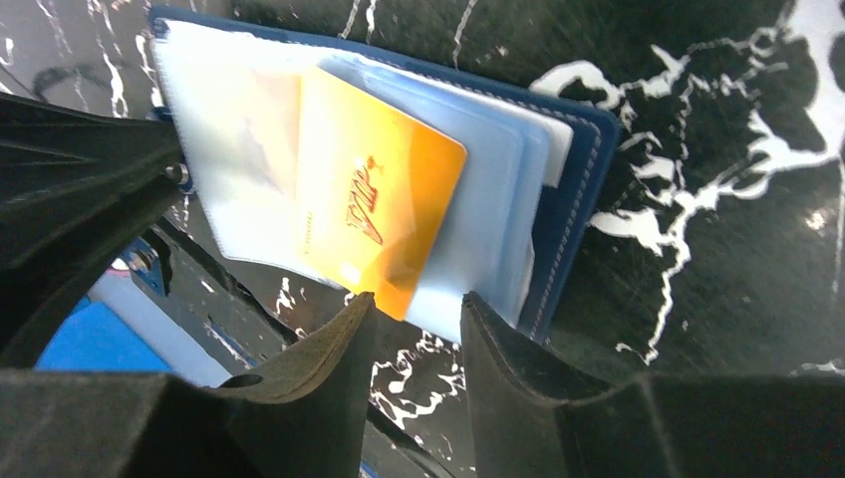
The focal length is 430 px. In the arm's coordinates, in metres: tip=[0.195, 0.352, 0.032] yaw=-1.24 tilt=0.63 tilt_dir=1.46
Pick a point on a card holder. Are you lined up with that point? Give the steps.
Card holder: at (567, 201)
Going straight down, the gripper lands at: (411, 283)
Offset right in the picture ≈ 0.045 m
Offset up in the picture ≈ 0.044 m
Picture right, in the arm's axes = (cos(yaw), sin(yaw)) = (cos(-1.24), sin(-1.24)) = (0.325, -0.946)
Picture up, in the arm's axes = (-sin(yaw), cos(yaw)) = (0.946, 0.325)
Move = offset right × picture right + offset up × picture up = 0.045 × (0.325, -0.946) + 0.044 × (0.946, 0.325) = (0.056, -0.028) m
Target = tip + move = (0.195, 0.352) + (0.056, -0.028) = (0.251, 0.324) m
Length of the move = √(0.056² + (-0.028)²) = 0.063 m
Lined up (within 0.02 m)? 0.063 ≥ 0.02, so no
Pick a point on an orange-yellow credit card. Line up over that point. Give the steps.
Orange-yellow credit card: at (380, 163)
Going straight down, the gripper lands at: (411, 283)
Offset right in the picture ≈ -0.010 m
Offset up in the picture ≈ 0.045 m
Picture right, in the arm's axes = (cos(yaw), sin(yaw)) = (cos(-1.24), sin(-1.24)) = (0.325, -0.946)
Picture up, in the arm's axes = (-sin(yaw), cos(yaw)) = (0.946, 0.325)
Move = offset right × picture right + offset up × picture up = -0.010 × (0.325, -0.946) + 0.045 × (0.946, 0.325) = (0.039, 0.024) m
Target = tip + move = (0.195, 0.352) + (0.039, 0.024) = (0.234, 0.376) m
Length of the move = √(0.039² + 0.024²) = 0.046 m
Lined up to begin with (within 0.02 m)? 0.046 ≥ 0.02, so no
